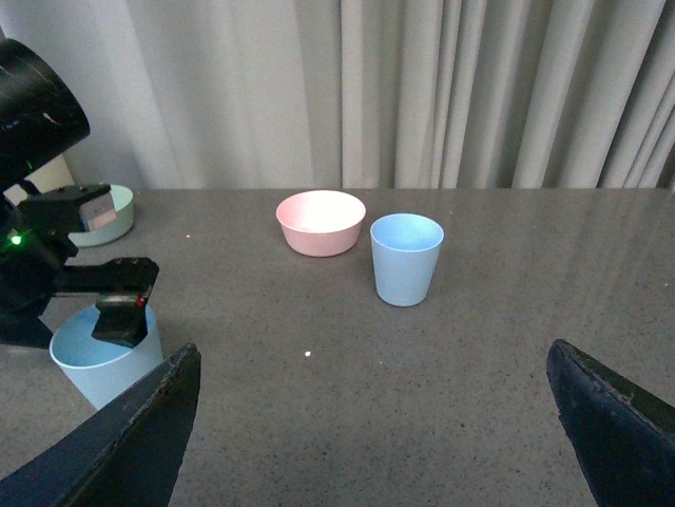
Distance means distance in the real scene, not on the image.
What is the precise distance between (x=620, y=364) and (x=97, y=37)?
780mm

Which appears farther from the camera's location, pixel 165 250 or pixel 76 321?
pixel 165 250

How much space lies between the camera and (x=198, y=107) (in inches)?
26.54

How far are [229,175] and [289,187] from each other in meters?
0.110

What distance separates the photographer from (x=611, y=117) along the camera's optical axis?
0.639 meters

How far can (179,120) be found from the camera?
674 mm

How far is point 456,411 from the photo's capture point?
13.95 inches

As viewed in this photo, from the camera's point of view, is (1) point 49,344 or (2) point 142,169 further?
(2) point 142,169

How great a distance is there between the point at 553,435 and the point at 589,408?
30.0cm

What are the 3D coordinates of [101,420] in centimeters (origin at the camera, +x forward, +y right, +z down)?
(7.2, -4.1, 2.8)

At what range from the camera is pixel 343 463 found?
319 mm

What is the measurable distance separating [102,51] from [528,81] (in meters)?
0.653

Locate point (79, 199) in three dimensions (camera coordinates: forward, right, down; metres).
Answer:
(0.259, -0.161, -0.037)

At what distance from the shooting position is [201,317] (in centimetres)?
45.6

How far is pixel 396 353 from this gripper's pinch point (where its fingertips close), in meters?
0.322

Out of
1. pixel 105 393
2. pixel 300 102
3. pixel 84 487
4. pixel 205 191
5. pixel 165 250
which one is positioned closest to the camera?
pixel 84 487

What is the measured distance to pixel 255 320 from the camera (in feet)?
1.483

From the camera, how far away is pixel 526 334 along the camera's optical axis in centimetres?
43.0

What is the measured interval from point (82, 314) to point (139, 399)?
32.2 centimetres

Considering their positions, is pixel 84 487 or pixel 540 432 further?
pixel 540 432

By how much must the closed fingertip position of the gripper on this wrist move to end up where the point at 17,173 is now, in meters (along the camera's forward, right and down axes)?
(0.127, -0.183, -0.069)

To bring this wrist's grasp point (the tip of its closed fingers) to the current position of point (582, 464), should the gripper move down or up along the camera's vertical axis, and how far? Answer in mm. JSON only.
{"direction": "down", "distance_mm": 21}

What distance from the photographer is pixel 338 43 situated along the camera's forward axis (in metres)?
0.611

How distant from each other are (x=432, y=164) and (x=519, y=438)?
0.479m

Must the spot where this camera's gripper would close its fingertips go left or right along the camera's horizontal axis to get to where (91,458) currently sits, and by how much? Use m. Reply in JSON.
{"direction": "left", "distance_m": 0.046}

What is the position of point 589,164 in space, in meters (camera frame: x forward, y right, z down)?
(0.690, 0.416, -0.156)

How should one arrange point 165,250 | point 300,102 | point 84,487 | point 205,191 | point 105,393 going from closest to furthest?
point 84,487
point 105,393
point 165,250
point 300,102
point 205,191
